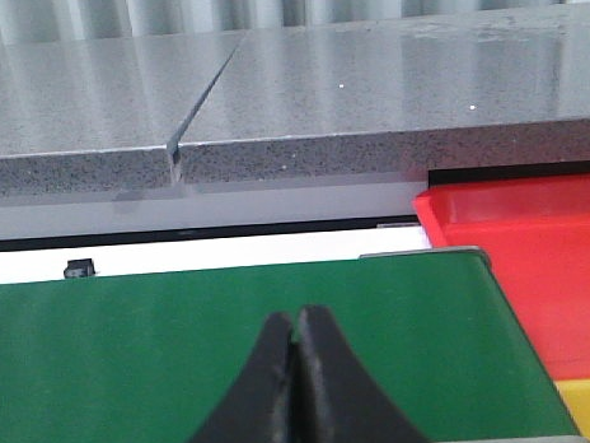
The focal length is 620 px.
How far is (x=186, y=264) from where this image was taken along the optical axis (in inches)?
21.20

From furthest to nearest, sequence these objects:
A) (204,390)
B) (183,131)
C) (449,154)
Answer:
(183,131) > (449,154) > (204,390)

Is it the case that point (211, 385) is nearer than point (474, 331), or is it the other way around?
point (211, 385)

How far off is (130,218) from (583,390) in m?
0.396

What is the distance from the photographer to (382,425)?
7.7 cm

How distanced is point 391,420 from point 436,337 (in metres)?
0.249

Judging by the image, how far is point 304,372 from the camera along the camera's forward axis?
0.297ft

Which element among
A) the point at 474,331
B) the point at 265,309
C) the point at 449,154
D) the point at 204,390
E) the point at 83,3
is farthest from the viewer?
the point at 83,3

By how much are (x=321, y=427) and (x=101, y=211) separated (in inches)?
20.80

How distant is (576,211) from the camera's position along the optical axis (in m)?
0.552

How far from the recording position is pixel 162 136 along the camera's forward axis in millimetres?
552

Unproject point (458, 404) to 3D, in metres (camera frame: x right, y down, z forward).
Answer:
(0.070, 0.078, 0.276)

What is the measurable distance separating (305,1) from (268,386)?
1.103 metres

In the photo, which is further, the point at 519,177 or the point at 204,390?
the point at 519,177

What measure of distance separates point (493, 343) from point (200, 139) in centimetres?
31.7

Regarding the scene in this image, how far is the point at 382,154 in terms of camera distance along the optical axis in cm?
53.0

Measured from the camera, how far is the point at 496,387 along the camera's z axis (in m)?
0.283

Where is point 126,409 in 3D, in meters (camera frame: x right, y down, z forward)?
(-0.076, 0.084, 0.289)

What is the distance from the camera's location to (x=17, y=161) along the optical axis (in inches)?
21.12

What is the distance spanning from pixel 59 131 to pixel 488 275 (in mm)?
420

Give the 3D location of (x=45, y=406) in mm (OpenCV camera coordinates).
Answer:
(-115, 85, 295)

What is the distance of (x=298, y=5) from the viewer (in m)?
1.125

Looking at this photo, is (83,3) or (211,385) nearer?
(211,385)
